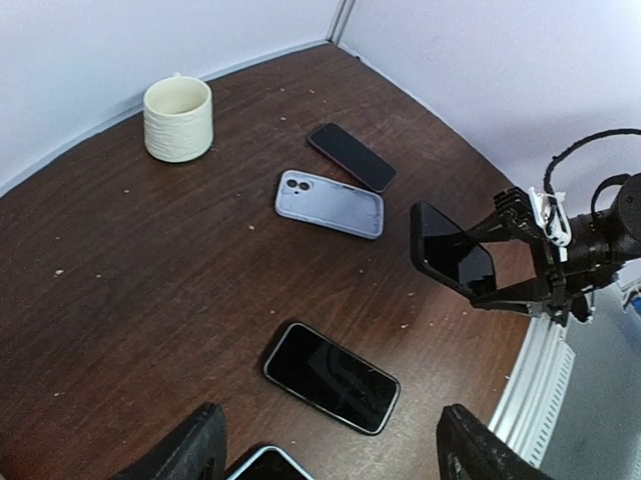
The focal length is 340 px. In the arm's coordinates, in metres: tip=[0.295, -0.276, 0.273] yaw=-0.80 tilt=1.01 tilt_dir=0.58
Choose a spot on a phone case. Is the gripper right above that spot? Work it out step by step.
Phone case: at (310, 199)
Going straight down, the gripper lands at: (258, 430)
Gap right in the picture: about 0.042 m
Gap up in the picture: about 0.300 m
Picture right, in the arm's axes = (cos(yaw), sin(yaw)) = (cos(-0.80), sin(-0.80)) = (0.697, -0.717)
Picture up, in the arm's axes = (-sin(yaw), cos(yaw)) = (0.717, 0.697)
Move = gap right * picture right + gap up * picture up = 0.042 * (0.697, -0.717) + 0.300 * (0.717, 0.697) = (0.244, 0.179) m
Target = tip + move = (0.295, -0.276) + (0.244, 0.179) = (0.539, -0.097) m
Length of the move = sqrt(0.244^2 + 0.179^2) = 0.303 m
Lined up (within 0.02 m)? 0.303 >= 0.02, so no
